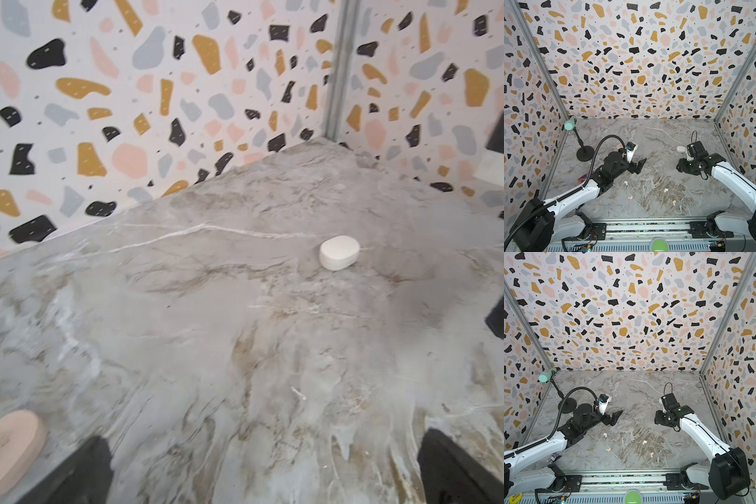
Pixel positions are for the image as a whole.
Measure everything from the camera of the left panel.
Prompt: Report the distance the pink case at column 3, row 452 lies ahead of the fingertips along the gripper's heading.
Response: Something like 10.2cm.

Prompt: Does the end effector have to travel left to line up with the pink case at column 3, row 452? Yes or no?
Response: Yes

